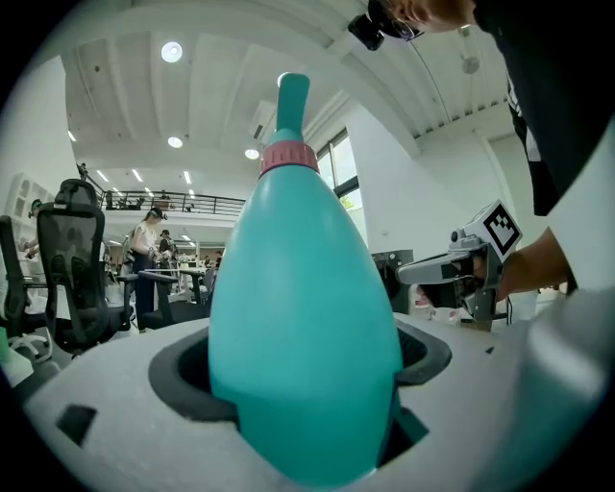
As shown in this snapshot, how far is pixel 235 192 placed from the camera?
18.616 feet

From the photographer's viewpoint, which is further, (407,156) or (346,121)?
(346,121)

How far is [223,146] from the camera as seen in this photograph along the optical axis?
449.8cm

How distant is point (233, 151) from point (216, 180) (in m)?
1.43

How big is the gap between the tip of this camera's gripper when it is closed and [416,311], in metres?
1.97

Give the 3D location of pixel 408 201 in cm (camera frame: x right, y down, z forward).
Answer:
(173.5, -74.2, 214.6)

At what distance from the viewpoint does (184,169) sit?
464.0 centimetres

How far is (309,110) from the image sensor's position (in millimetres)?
3498

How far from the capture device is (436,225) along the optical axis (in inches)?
70.53

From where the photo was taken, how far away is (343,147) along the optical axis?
12.693 ft

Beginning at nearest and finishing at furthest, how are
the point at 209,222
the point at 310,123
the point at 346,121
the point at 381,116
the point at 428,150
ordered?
the point at 381,116
the point at 428,150
the point at 346,121
the point at 310,123
the point at 209,222

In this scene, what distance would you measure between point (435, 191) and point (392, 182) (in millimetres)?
809

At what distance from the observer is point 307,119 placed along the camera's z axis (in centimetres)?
380.5

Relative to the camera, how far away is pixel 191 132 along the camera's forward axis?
3445 mm

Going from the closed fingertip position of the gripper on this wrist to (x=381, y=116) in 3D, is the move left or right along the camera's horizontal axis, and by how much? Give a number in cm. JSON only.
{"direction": "right", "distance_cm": 86.7}

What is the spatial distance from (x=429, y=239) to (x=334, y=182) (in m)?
3.06

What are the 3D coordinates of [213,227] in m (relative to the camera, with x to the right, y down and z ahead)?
(-3.629, -0.660, 5.000)

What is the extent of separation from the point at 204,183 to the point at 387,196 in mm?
6869

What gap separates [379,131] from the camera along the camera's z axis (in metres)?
2.41

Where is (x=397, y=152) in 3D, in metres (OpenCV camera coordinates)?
(1.663, -1.717, 2.177)

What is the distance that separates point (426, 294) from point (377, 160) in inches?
126.42

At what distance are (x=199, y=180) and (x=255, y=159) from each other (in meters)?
2.67

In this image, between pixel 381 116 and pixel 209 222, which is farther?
pixel 209 222

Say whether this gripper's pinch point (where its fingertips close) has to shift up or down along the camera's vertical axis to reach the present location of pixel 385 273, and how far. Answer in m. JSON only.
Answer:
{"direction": "down", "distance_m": 0.349}

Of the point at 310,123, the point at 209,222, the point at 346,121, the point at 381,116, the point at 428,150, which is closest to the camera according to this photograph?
the point at 381,116

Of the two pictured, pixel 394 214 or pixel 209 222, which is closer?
pixel 394 214

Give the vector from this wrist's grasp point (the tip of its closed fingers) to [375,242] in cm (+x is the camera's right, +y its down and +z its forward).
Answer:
(133.0, -8.7, 261.9)
